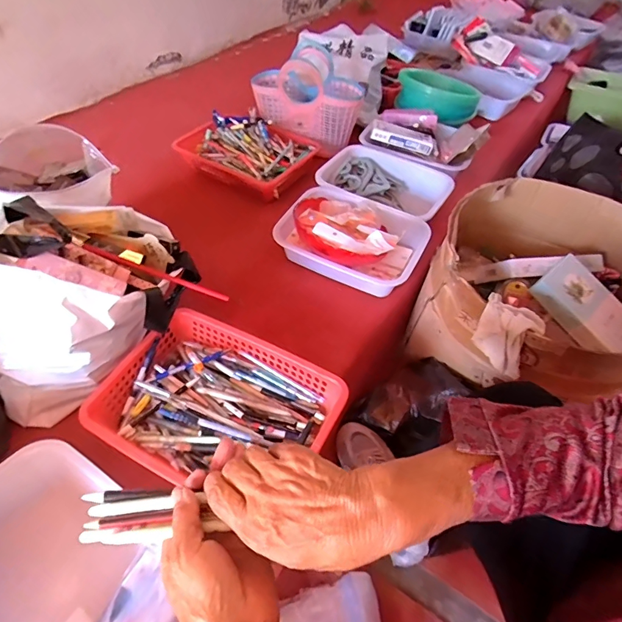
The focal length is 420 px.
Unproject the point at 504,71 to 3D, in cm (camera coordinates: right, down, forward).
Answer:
(65.8, -81.8, 144.5)

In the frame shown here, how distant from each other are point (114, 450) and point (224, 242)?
23.77 inches

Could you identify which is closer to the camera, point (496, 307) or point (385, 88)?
point (496, 307)

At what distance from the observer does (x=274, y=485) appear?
0.942 ft

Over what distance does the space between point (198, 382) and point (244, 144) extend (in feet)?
2.22

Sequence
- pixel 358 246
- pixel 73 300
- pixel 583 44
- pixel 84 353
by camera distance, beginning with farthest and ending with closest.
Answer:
pixel 583 44
pixel 358 246
pixel 84 353
pixel 73 300

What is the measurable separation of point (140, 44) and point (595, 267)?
1.55m

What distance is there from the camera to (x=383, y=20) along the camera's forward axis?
218.6 centimetres

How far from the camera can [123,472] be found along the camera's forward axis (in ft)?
1.77

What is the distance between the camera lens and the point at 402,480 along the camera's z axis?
28.6cm

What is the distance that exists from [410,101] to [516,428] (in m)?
1.13

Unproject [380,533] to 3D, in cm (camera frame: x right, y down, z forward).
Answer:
(4.4, 14.2, 27.0)

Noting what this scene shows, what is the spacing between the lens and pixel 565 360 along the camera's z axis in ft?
2.00

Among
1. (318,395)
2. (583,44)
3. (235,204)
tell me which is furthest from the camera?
(583,44)

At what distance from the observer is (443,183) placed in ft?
3.34

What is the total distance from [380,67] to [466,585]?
1303 mm

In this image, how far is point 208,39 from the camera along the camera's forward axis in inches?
68.00

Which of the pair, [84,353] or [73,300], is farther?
[84,353]

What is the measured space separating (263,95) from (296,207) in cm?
43.5

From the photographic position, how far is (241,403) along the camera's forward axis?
646 mm

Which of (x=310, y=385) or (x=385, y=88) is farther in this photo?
(x=385, y=88)

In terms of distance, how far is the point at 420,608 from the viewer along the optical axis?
656 mm

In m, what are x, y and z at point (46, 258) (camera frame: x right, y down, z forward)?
(-0.354, -0.070, 0.567)
